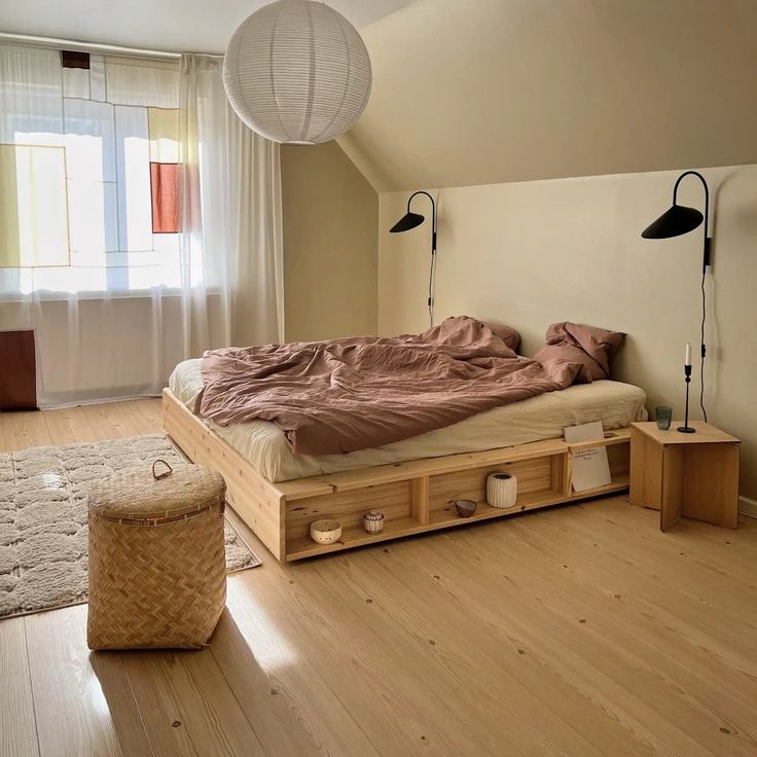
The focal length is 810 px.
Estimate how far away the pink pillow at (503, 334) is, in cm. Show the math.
Edge pixels: (485, 321), (519, 353)
Physical size ≈ 27.6 cm
Size in the image = √((519 − 485)² + (353 − 321)²) = 47 px
Depth = focal length × physical size / size in the image = 810 × 27.6 / 47 = 475.7 cm
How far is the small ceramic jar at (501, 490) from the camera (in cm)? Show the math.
Edge pixels: (501, 472), (501, 509)
Physical size ≈ 15.5 cm
Size in the image = 509 − 472 = 37 px
Depth = focal length × physical size / size in the image = 810 × 15.5 / 37 = 339.3 cm
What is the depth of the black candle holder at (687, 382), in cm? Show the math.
Edge pixels: (686, 364), (686, 433)
Physical size ≈ 30.1 cm
Size in the image = 433 − 364 = 69 px
Depth = focal length × physical size / size in the image = 810 × 30.1 / 69 = 353.3 cm
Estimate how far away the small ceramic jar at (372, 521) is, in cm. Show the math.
Edge pixels: (373, 509), (373, 534)
Physical size ≈ 9.4 cm
Size in the image = 534 − 509 = 25 px
Depth = focal length × physical size / size in the image = 810 × 9.4 / 25 = 304.6 cm
